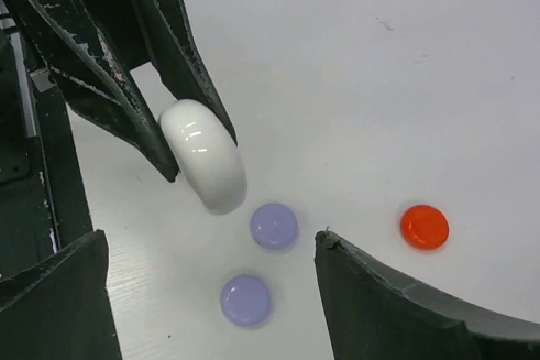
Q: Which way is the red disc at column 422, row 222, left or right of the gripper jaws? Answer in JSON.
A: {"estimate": "right"}
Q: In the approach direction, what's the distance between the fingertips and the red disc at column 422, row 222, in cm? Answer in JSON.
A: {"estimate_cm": 17.5}
